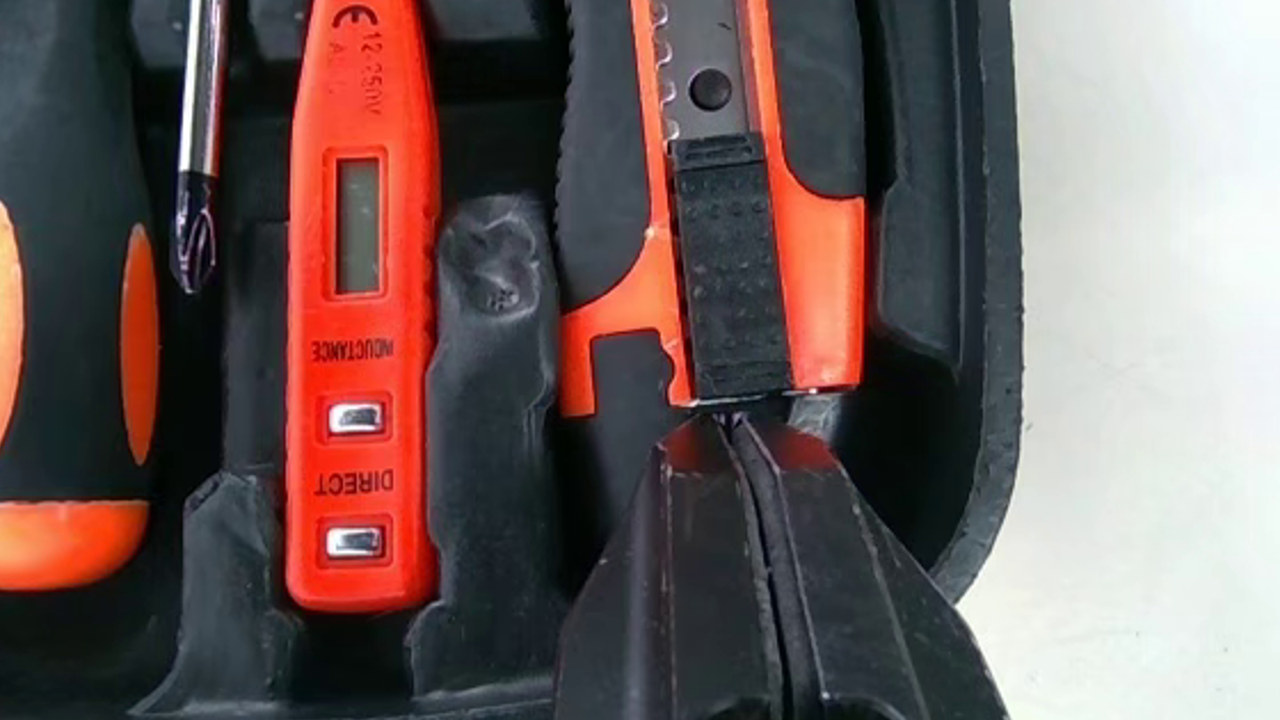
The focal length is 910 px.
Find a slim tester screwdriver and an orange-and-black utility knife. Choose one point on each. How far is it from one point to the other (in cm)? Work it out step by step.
Slim tester screwdriver: pixel (366, 168), depth ≈ 11.0 cm
Orange-and-black utility knife: pixel (712, 218), depth ≈ 10.6 cm
Difference across the image ≈ 4.2 cm
Depth difference = 11.0 - 10.6 = 0.4 cm
Total distance = √(difference across the image² + depth difference²) = √(4.2² + 0.4²) = 4.2 cm
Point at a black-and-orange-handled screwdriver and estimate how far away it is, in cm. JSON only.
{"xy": [42, 325], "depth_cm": 10.5}
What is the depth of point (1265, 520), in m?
0.12
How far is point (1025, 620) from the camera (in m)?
0.12
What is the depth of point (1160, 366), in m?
0.12
